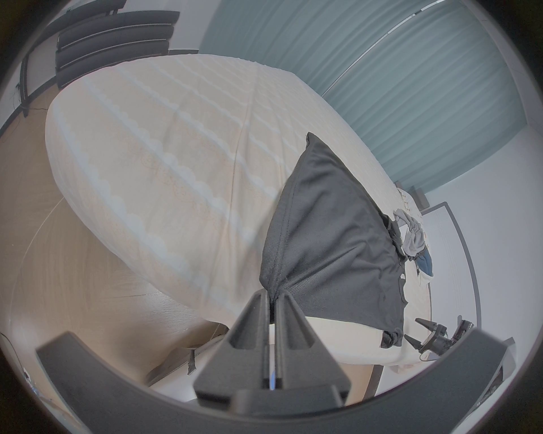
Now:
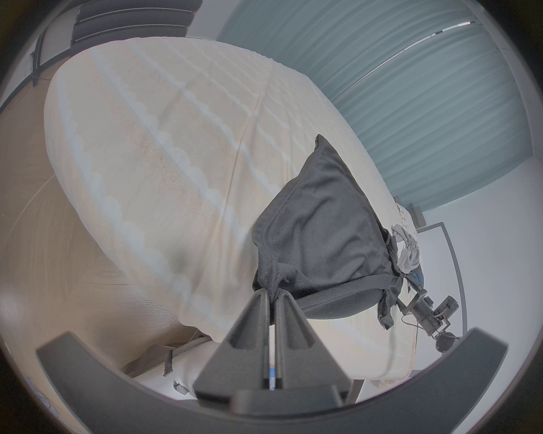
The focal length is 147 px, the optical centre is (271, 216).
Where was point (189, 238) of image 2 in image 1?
[203, 241]
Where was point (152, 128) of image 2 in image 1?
[157, 151]
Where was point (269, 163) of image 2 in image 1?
[264, 168]
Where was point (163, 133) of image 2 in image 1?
[168, 154]
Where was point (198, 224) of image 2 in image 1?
[210, 229]
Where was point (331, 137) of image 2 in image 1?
[322, 132]
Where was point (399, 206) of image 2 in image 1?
[400, 190]
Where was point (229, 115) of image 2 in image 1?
[223, 128]
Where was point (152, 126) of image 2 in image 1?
[158, 149]
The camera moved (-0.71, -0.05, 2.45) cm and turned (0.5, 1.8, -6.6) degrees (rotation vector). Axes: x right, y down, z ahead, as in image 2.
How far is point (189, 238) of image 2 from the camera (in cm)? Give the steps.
Same point in image 1: (203, 241)
Lens distortion: too large to triangulate
Depth: about 11.0 cm
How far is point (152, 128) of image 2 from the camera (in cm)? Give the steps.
Same point in image 1: (157, 151)
Lens distortion: too large to triangulate
Depth: about 10.8 cm
